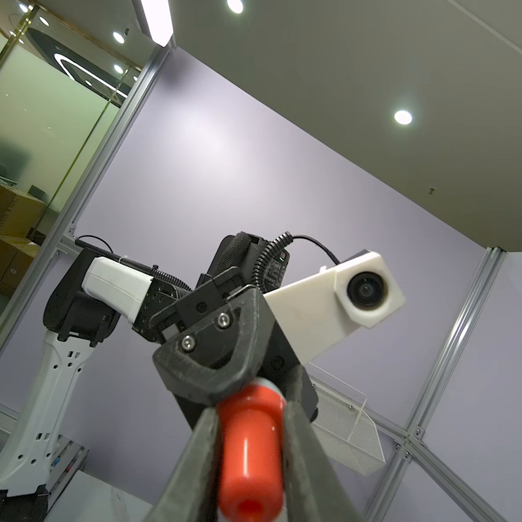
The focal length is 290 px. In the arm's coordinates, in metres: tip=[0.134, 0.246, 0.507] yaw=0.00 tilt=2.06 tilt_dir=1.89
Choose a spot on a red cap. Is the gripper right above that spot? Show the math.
Red cap: at (250, 495)
Spot straight below the gripper: (251, 421)
Error right in the picture ≈ 0.003 m
Error up in the picture ≈ -0.023 m
Picture right, in the arm's axes = (cos(yaw), sin(yaw)) = (cos(0.00), sin(0.00)) = (1.000, 0.000)
Picture up, in the arm's axes = (-sin(yaw), cos(yaw)) = (0.000, 1.000)
Move = error right × picture right + error up × picture up = 0.003 × (1.000, 0.000) + (-0.023) × (0.000, 1.000) = (0.003, -0.023) m
Target = tip + move = (0.134, 0.246) + (0.003, -0.023) = (0.137, 0.223) m
Distance to move = √(0.003² + (-0.023)²) = 0.023 m
Lined up (within 0.02 m)? 0.023 ≥ 0.02, so no
